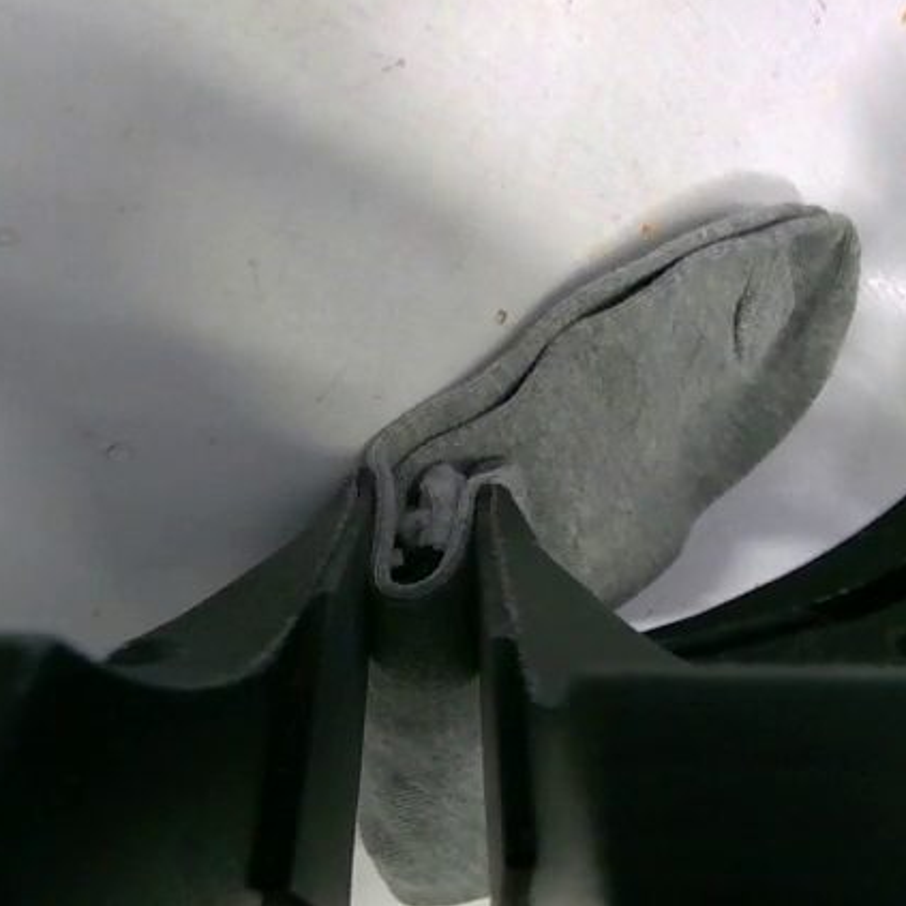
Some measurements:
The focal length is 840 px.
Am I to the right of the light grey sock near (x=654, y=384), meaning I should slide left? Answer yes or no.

No.

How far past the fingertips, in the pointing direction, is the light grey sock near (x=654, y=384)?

43 millimetres.

